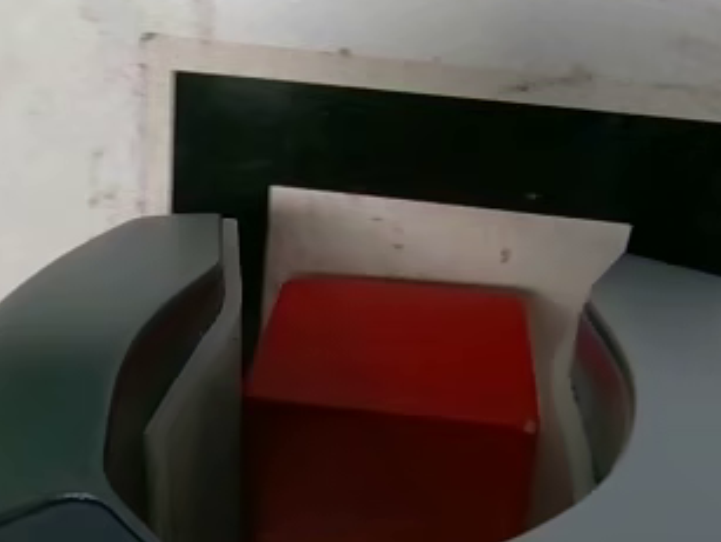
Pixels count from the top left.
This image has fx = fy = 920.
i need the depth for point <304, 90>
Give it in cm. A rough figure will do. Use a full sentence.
Point <304, 90> has a depth from the camera of 16 cm.
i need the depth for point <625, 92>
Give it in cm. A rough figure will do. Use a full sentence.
Point <625, 92> has a depth from the camera of 16 cm.
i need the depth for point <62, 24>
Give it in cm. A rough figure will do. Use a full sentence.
Point <62, 24> has a depth from the camera of 15 cm.
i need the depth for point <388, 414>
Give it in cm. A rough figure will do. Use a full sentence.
Point <388, 414> has a depth from the camera of 12 cm.
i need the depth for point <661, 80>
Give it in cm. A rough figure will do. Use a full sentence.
Point <661, 80> has a depth from the camera of 15 cm.
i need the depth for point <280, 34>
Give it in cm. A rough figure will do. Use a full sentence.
Point <280, 34> has a depth from the camera of 15 cm.
